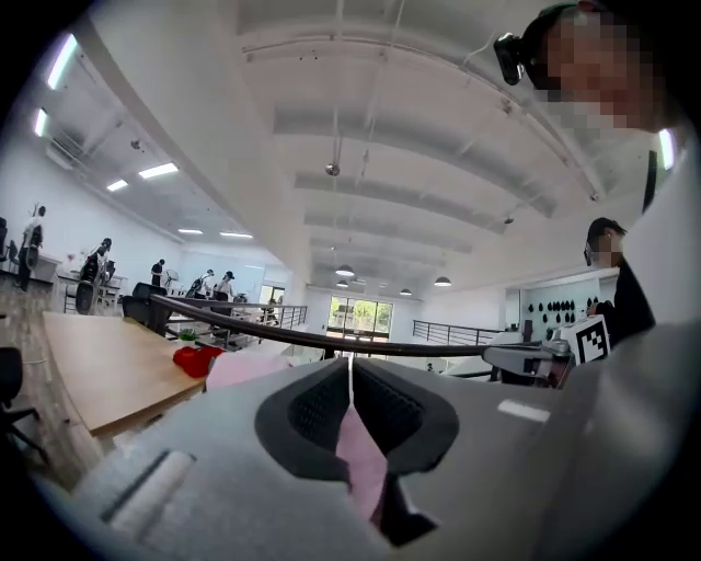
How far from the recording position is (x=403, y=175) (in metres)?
2.981

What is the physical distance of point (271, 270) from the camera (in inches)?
215.31

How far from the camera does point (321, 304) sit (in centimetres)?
669.3

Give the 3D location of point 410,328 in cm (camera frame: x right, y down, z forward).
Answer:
(244.7, 206.6, 646.4)

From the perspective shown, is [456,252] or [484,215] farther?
[456,252]

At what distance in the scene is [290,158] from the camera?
2.727 metres

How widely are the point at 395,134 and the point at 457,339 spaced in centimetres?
647.8

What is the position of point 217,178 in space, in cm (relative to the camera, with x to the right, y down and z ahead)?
(-144.4, -108.7, 133.0)

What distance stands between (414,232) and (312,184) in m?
3.437

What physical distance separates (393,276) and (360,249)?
1.866m

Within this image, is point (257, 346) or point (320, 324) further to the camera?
point (320, 324)

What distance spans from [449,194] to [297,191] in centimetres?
363.5

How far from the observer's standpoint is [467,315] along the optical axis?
5190 mm

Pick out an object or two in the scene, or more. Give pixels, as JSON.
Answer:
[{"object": "pink fabric", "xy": [357, 450]}]

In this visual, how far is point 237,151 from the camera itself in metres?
1.465

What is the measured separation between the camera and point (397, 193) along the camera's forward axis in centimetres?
356.7

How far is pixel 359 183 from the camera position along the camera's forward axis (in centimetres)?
334.6

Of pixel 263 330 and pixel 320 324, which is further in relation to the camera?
pixel 320 324
